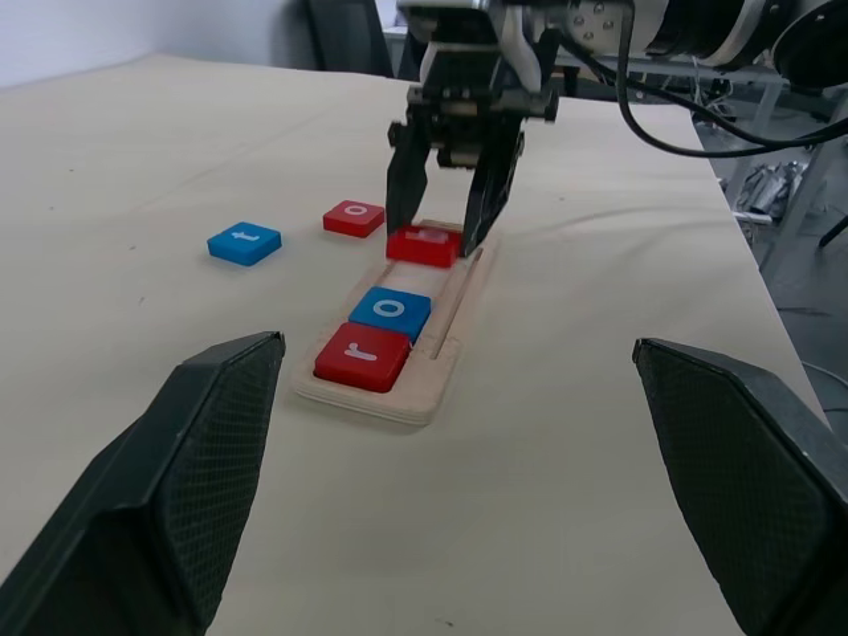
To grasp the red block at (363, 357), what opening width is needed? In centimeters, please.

3.4 cm

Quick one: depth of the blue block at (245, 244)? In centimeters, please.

31.0 cm

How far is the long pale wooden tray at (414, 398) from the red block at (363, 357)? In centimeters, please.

2.8 cm

